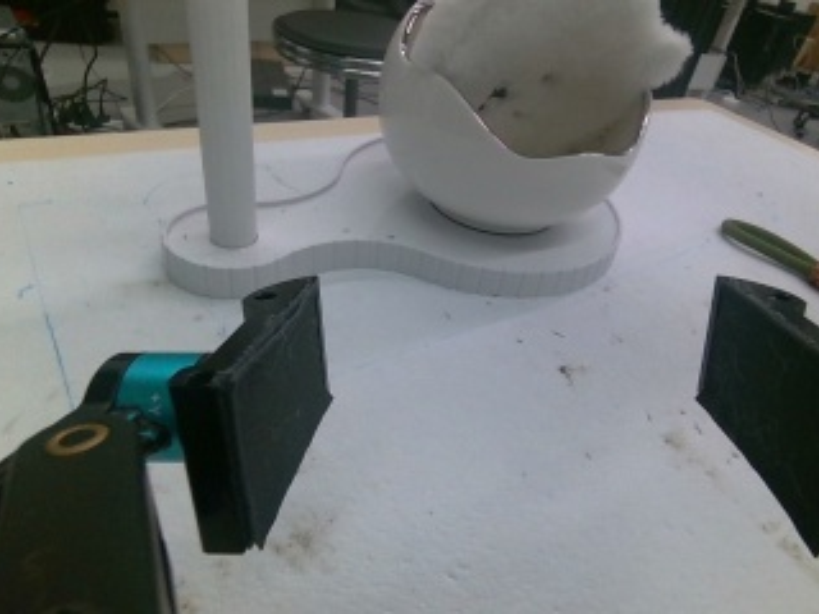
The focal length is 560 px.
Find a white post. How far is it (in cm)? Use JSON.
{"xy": [226, 223], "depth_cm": 23.8}
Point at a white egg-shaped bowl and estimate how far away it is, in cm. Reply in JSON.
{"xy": [505, 193], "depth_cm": 25.5}
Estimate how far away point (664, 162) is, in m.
0.478
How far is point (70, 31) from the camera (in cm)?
213.5
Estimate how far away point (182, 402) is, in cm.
7.2
